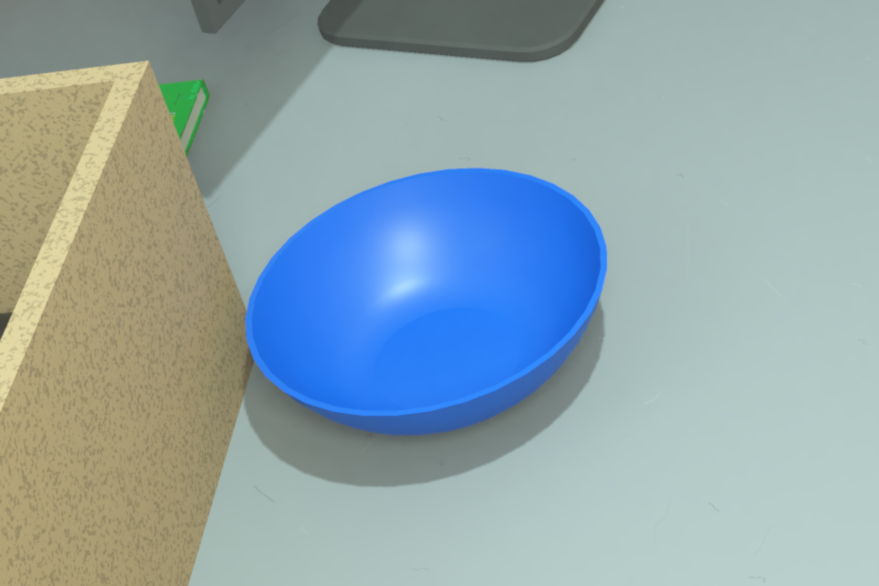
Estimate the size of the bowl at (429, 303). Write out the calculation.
Physical size ~ 16.5 cm
Edges: (256, 361), (605, 245)
Size in the image = sqrt((605 - 256)**2 + (361 - 245)**2) = 368 px
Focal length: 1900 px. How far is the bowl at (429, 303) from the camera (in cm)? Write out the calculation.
Depth = focal length * physical size / size in the image = 1900 * 16.5 / 368 = 85.2 cm
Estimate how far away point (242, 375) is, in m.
0.913
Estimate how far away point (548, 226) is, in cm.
90.2
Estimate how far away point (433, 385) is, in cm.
88.1
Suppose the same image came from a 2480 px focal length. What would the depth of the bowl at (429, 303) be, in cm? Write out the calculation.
Depth = focal length * physical size / size in the image = 2480 * 16.5 / 368 = 111.2 cm
